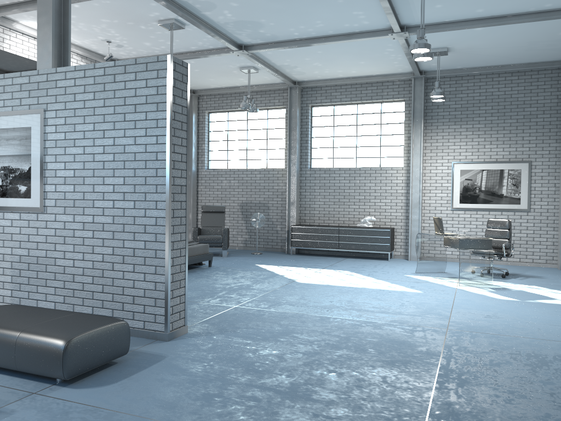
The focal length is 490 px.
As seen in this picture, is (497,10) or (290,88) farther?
(290,88)

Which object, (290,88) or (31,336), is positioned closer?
(31,336)

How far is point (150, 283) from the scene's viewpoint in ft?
14.2

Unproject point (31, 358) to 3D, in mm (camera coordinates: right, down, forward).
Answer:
(-1659, 984, 3237)

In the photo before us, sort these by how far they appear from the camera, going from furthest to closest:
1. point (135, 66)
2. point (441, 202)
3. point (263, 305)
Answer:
point (441, 202) > point (263, 305) > point (135, 66)

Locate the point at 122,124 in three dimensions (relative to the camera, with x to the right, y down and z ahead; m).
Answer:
(-1.44, -0.78, 4.41)

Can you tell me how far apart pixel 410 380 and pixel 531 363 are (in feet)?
3.73

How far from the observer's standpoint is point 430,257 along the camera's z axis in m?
8.60

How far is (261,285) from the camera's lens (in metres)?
7.12

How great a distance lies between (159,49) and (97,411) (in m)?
7.48

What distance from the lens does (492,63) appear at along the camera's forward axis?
9544 millimetres

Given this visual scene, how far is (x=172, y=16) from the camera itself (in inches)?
289

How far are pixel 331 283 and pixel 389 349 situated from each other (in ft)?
10.7

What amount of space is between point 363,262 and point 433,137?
3.07 meters

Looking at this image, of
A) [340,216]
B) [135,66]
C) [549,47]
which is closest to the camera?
[135,66]

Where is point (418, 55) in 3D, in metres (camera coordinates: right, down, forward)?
(1.79, -2.01, 6.30)

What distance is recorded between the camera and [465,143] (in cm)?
1014

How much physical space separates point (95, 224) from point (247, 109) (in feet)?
20.1

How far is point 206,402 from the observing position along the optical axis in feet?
9.84

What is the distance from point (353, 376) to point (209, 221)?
26.0 feet

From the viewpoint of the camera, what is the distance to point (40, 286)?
4823mm

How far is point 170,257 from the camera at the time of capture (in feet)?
14.0
